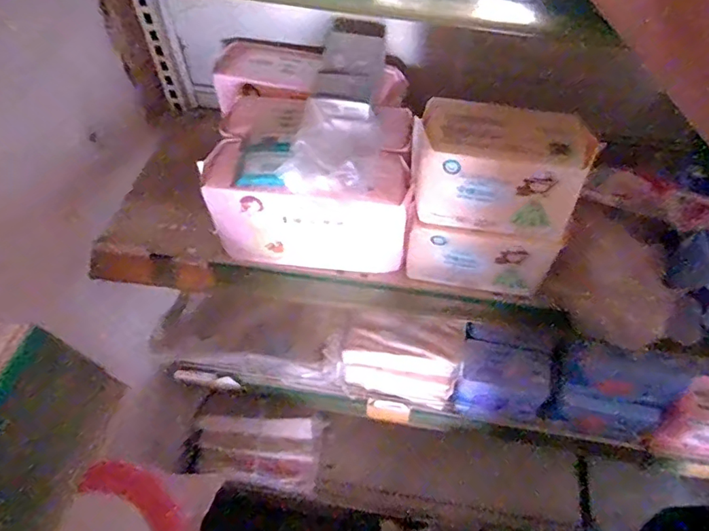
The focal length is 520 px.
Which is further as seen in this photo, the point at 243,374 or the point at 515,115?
the point at 243,374

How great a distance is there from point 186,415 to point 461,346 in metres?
0.67

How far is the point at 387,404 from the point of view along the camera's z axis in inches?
39.24

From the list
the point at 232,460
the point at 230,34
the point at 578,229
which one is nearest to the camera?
the point at 578,229

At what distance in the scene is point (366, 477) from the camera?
1.24m

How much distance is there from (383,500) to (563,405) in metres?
0.53

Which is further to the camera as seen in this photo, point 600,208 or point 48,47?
point 48,47

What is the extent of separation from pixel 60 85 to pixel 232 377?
1.829ft

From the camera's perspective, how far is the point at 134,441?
1.12 metres

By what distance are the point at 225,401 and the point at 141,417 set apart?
0.18 m

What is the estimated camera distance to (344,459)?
4.114ft

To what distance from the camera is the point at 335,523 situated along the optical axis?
4.014ft

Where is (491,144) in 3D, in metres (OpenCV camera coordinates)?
(0.135, -0.120, 0.500)

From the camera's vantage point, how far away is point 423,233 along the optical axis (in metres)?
0.60

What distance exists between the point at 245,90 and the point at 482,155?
0.39 metres

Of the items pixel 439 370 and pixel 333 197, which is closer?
pixel 333 197

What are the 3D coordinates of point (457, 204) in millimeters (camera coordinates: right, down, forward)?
(112, -67, 552)

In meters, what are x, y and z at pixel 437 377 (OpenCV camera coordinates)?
(0.146, 0.197, 0.896)

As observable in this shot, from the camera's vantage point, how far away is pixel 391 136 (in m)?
0.62

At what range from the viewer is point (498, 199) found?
1.748ft

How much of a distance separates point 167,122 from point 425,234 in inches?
20.83

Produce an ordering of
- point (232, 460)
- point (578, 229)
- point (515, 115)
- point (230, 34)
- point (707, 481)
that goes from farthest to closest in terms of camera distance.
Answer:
point (232, 460) > point (707, 481) > point (230, 34) > point (578, 229) > point (515, 115)

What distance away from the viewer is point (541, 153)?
1.615 feet
